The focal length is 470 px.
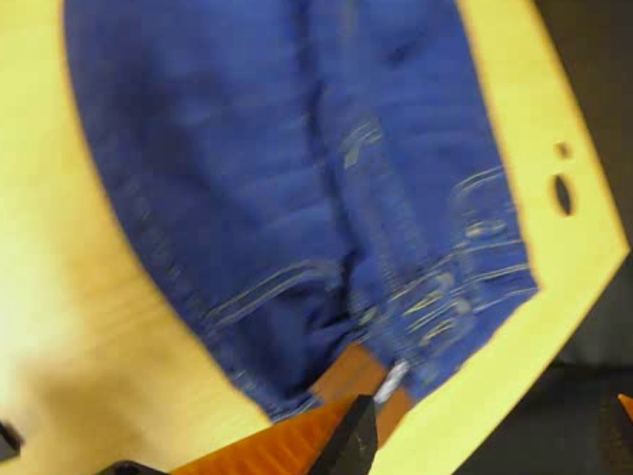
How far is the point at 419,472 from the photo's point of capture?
0.27 metres

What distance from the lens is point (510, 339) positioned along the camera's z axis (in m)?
0.35

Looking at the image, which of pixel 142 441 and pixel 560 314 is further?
pixel 560 314

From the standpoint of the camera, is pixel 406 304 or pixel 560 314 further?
pixel 560 314

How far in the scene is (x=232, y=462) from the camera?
0.356 ft

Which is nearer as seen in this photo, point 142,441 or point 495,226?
point 142,441

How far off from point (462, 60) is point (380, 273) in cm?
24.7

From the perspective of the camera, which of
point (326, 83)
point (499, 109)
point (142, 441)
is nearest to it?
point (142, 441)

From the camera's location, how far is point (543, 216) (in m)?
0.42

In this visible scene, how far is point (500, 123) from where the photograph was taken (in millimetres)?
406

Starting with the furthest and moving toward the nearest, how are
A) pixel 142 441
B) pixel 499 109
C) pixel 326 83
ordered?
pixel 499 109 > pixel 326 83 > pixel 142 441

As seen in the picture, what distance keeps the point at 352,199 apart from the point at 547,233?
0.857 feet

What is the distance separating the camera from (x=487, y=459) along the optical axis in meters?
0.69

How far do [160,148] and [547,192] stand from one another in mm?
388

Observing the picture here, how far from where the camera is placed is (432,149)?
1.087ft

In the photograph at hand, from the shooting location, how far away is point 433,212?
31.5 cm

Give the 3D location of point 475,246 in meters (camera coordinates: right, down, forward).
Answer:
(0.122, 0.009, 0.340)

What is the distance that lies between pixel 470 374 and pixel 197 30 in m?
0.32

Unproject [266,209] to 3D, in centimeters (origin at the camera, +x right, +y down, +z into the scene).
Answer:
(-2.7, -1.6, 24.6)

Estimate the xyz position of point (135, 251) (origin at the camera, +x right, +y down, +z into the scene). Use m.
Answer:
(-0.090, 0.009, 0.211)

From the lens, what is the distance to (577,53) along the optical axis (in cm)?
47.3

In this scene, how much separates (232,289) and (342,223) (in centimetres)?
8.1

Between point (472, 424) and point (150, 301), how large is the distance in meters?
0.24
